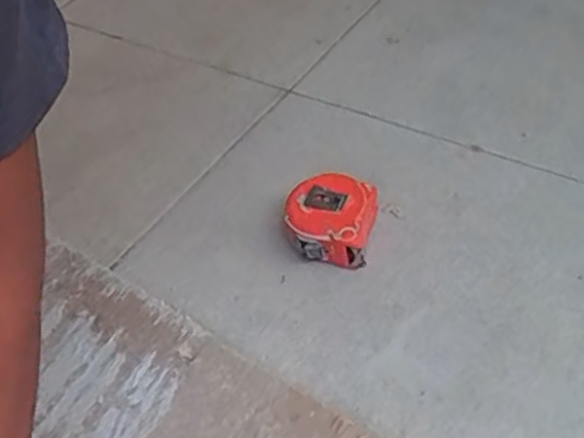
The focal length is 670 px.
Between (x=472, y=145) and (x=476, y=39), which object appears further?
(x=476, y=39)

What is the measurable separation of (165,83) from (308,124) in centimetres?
21.6

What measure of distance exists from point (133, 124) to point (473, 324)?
0.447 m

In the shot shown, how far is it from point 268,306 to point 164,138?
27.0cm

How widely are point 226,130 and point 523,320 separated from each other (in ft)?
1.203

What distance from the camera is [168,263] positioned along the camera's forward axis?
589 mm

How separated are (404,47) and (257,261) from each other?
1.080 ft

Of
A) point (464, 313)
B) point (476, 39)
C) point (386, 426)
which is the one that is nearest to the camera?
point (386, 426)

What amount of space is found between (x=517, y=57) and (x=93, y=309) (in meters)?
0.502

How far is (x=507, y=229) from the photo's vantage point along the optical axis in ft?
1.828

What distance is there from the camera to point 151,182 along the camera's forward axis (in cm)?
67.9

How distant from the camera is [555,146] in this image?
2.006 ft

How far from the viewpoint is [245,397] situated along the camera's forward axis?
1.569ft

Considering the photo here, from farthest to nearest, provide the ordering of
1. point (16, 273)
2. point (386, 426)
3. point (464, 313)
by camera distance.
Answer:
point (464, 313), point (386, 426), point (16, 273)

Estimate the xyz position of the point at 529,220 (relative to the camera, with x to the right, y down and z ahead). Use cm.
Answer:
(20.3, 0.1, 56.1)

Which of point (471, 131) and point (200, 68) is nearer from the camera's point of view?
point (471, 131)

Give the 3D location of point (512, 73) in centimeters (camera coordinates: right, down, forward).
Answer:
(23.2, -15.3, 69.5)

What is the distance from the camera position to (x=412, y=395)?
1.542 ft

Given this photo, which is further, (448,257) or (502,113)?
(502,113)

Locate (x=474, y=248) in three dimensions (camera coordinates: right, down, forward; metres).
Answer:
(0.151, 0.025, 0.546)

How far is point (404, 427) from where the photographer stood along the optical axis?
1.495ft

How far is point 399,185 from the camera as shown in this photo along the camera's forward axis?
1.997 feet

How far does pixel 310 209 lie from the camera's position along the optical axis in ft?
1.808
